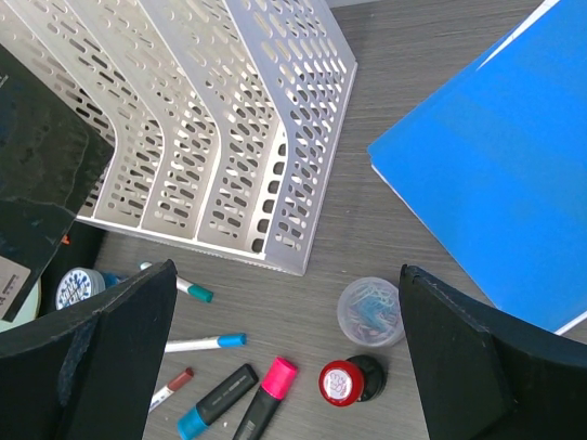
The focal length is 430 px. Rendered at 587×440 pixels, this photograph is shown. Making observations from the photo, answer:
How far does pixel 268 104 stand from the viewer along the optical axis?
0.505 metres

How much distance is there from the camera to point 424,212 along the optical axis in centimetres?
41.0

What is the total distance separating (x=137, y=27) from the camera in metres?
0.412

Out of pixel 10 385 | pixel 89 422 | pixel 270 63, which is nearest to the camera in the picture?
pixel 10 385

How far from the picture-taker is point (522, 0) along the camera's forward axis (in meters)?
0.430

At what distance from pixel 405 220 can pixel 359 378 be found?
16.4 cm

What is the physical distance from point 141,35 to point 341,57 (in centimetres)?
20.7

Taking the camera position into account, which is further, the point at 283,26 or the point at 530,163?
the point at 530,163

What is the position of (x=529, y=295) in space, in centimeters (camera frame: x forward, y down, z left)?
(35.0, 6.2, -19.6)

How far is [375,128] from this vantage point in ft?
1.521

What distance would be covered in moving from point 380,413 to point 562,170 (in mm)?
268

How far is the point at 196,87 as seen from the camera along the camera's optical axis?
384 mm

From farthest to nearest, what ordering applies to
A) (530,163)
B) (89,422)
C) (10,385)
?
(530,163)
(89,422)
(10,385)

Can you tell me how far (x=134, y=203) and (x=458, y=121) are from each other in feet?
1.319

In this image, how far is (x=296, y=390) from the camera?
1.388 ft

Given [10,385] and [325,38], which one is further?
[325,38]

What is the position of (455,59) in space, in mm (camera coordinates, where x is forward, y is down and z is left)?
(444, -169, -170)

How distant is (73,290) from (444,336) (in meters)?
0.502

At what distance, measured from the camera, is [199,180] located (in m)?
0.528

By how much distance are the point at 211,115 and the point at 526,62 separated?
30.8cm

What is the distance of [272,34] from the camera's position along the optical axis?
1.115ft

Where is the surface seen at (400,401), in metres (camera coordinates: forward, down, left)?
(0.379, 0.163, -0.096)

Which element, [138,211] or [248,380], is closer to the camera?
[248,380]
